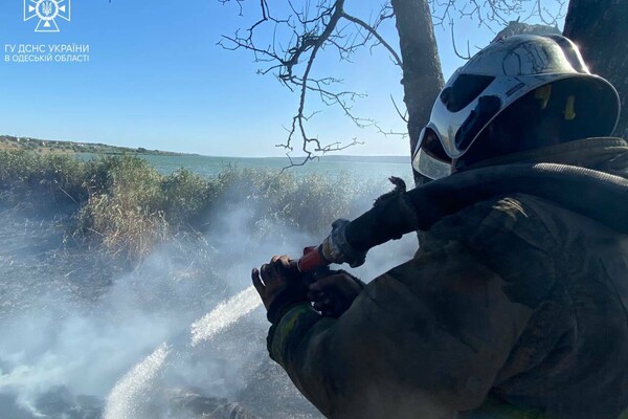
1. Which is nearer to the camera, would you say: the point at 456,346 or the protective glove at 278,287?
I'd say the point at 456,346.
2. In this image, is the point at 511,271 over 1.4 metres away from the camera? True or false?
False
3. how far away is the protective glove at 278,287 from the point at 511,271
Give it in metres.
0.446 metres
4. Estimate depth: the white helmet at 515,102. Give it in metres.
Its depth is about 0.926 metres.
